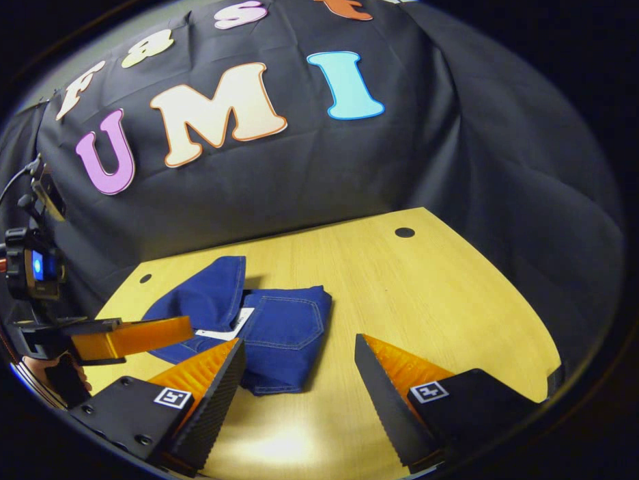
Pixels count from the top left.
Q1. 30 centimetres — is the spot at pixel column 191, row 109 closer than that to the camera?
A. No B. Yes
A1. A. No

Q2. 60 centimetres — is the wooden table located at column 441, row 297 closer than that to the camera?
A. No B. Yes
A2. B. Yes

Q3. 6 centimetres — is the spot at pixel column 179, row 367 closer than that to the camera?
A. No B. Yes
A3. A. No

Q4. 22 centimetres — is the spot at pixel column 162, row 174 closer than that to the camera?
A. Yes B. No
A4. B. No

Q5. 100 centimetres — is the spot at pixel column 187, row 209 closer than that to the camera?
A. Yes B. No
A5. A. Yes

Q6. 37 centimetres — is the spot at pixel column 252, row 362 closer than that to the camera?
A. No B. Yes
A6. B. Yes

